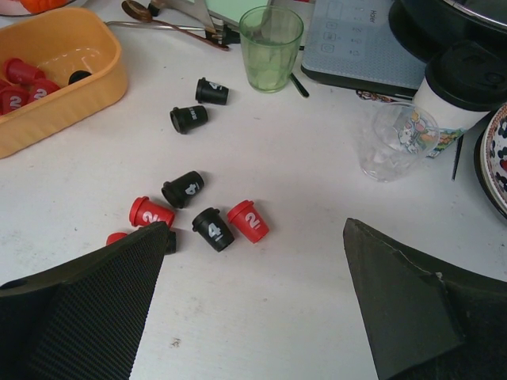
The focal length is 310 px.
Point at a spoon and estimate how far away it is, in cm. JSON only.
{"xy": [135, 12], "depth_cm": 52.0}
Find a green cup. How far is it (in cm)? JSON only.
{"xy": [270, 29], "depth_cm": 43.2}
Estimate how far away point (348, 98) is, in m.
0.45
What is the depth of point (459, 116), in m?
0.33
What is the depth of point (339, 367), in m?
0.30
